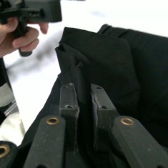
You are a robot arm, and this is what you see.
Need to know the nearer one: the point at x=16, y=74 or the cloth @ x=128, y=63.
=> That's the cloth @ x=128, y=63.
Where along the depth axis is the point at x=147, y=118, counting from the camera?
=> Looks like 14.1cm.
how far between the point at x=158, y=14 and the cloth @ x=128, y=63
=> Somewhere around 8.7cm.
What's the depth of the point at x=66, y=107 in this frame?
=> 7.9cm, roughly.
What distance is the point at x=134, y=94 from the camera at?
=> I'd say 15.4cm.
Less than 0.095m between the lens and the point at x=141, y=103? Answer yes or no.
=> No.
